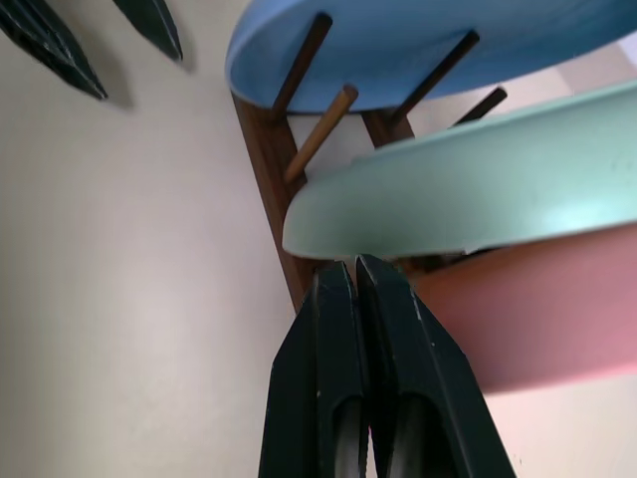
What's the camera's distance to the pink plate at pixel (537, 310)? 0.084 m
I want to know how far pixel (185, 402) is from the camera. 0.179 m
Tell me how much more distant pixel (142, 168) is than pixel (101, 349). 0.035 m
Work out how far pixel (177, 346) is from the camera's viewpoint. 0.186 m
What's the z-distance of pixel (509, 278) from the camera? 0.087 m
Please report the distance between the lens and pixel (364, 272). 0.081 m
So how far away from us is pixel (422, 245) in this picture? 0.093 m
